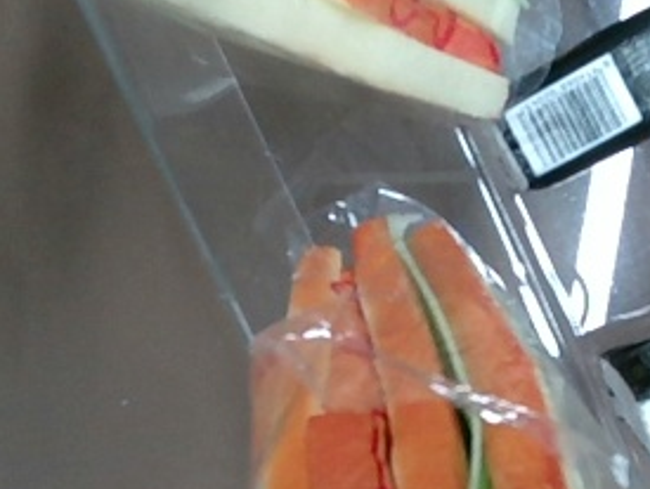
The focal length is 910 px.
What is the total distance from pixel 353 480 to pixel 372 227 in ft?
0.30

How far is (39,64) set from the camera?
39.8 cm

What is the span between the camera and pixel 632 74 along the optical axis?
23.3cm

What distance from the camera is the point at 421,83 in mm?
207

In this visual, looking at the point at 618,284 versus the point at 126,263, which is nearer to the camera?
the point at 618,284

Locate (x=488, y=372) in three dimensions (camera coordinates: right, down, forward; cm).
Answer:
(2.8, 2.2, 15.6)

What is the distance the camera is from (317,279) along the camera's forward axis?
0.720 ft

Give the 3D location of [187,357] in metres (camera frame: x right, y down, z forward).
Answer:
(-0.057, 0.049, 0.396)

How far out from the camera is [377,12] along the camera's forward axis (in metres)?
0.19

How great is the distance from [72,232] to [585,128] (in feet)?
0.79

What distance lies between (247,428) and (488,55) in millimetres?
228

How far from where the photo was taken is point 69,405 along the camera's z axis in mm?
403

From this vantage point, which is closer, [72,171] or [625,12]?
[625,12]

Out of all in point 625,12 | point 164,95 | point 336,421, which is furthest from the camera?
point 164,95

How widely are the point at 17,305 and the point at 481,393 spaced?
295 mm

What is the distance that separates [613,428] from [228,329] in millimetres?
174

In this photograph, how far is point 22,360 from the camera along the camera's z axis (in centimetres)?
40.4

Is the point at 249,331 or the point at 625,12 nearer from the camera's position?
the point at 625,12

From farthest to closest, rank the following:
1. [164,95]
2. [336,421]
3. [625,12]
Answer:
[164,95] > [625,12] > [336,421]

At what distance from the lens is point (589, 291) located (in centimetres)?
37.3

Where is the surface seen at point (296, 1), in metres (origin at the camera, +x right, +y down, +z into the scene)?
(-0.005, -0.047, 0.182)

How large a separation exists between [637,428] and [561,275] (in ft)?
0.42

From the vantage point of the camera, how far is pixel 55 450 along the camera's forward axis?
1.326 feet
